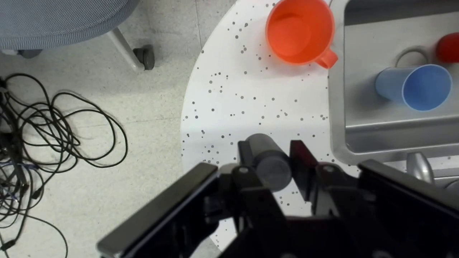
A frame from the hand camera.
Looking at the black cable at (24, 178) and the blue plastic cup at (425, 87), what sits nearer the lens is the blue plastic cup.
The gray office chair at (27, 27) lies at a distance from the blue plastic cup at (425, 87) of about 489 mm.
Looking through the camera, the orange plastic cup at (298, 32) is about 251 mm away.
